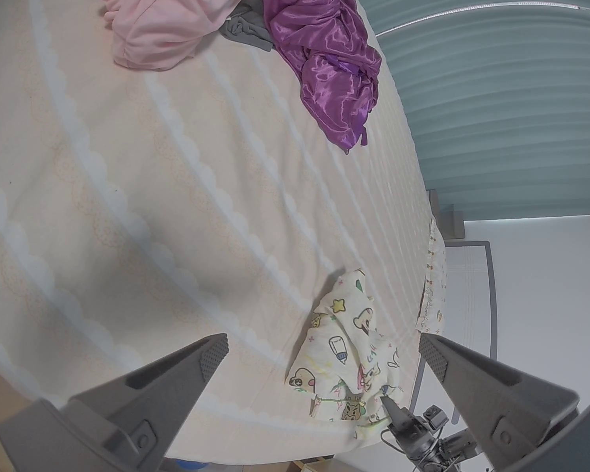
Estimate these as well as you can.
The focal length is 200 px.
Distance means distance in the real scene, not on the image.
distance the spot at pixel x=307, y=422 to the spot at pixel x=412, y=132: 168 cm
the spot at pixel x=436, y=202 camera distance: 152 cm
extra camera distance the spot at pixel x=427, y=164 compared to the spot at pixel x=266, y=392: 115 cm
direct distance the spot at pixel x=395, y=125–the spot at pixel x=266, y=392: 94 cm
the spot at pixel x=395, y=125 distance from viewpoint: 72 cm
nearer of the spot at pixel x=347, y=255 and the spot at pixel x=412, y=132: the spot at pixel x=347, y=255
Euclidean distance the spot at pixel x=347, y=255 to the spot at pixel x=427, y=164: 150 cm
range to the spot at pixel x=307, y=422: 25 cm
